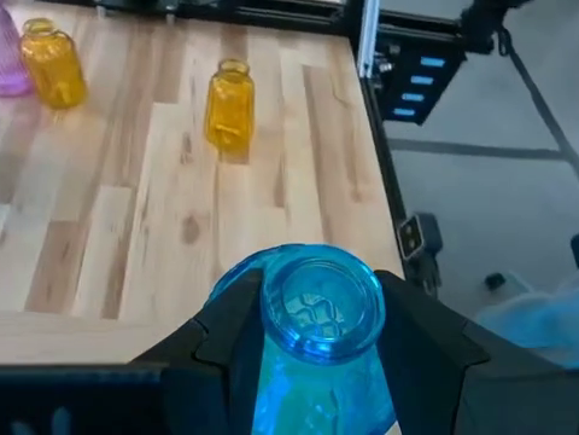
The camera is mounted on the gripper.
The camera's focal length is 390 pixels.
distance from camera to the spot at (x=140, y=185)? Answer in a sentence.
The distance from the camera to the spot at (x=140, y=185) is 46.9 centimetres.

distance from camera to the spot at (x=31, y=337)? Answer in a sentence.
The distance from the camera to the spot at (x=31, y=337) is 23.0 centimetres.

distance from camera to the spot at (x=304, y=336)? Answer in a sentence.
The distance from the camera to the spot at (x=304, y=336) is 8.7 centimetres.

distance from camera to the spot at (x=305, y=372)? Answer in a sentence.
The distance from the camera to the spot at (x=305, y=372) is 9.3 centimetres.

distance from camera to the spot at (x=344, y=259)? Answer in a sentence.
The distance from the camera to the spot at (x=344, y=259) is 9.8 centimetres.

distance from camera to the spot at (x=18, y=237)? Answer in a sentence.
The distance from the camera to the spot at (x=18, y=237) is 40.8 centimetres.

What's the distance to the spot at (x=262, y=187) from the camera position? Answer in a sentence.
Looking through the camera, the spot at (x=262, y=187) is about 49.8 centimetres away.

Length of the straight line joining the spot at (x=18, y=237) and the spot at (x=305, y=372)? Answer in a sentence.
Between the spot at (x=18, y=237) and the spot at (x=305, y=372), the distance is 42.9 centimetres.

